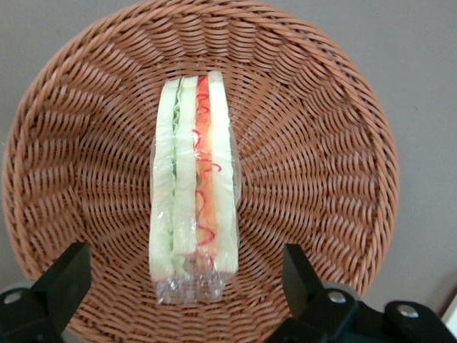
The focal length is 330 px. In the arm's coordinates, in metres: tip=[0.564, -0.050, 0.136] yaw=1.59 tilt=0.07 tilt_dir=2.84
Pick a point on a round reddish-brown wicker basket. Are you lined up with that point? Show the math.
Round reddish-brown wicker basket: at (330, 148)
Spot straight below the gripper: (189, 241)
Offset right in the picture ≈ 0.114 m
Offset up in the picture ≈ 0.036 m
Picture right, in the arm's axes = (cos(yaw), sin(yaw)) = (cos(1.59), sin(1.59)) = (-0.019, 1.000)
Picture up, in the arm's axes = (-sin(yaw), cos(yaw)) = (-1.000, -0.019)
Move = offset right × picture right + offset up × picture up = 0.114 × (-0.019, 1.000) + 0.036 × (-1.000, -0.019) = (-0.038, 0.113) m
Goal = tip + move = (0.564, -0.050) + (-0.038, 0.113) = (0.526, 0.063) m
Distance to move = √((-0.038)² + 0.113²) = 0.119 m
Lined up (within 0.02 m)? 0.119 ≥ 0.02, so no
